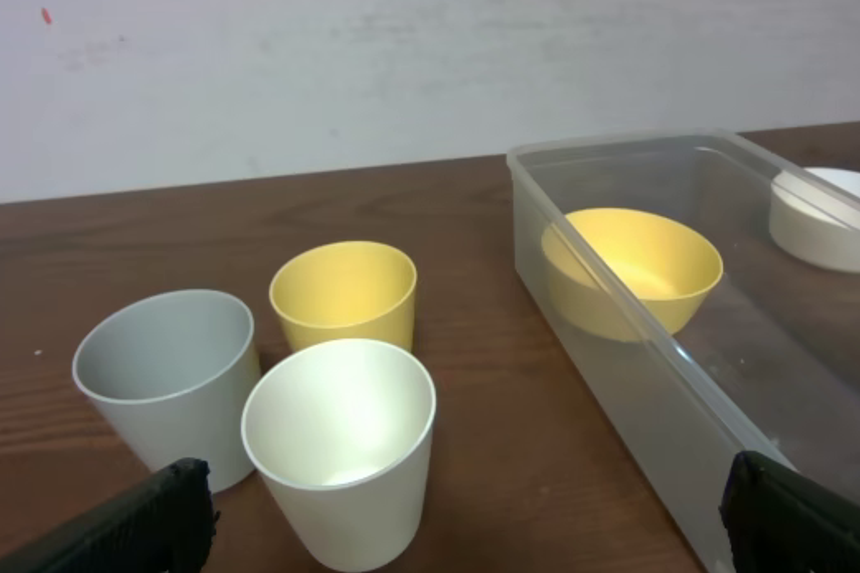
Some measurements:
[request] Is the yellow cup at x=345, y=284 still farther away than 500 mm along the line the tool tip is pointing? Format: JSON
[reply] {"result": false}
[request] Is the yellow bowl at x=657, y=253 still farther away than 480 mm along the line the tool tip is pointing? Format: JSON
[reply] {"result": false}
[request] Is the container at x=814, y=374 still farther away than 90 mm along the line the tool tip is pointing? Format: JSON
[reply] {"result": true}
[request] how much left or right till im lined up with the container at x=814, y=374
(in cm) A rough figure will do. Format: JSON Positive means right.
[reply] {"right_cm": 23}
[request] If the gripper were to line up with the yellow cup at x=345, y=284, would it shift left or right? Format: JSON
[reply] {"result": "left"}
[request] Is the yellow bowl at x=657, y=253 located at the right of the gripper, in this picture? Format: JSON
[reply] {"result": true}
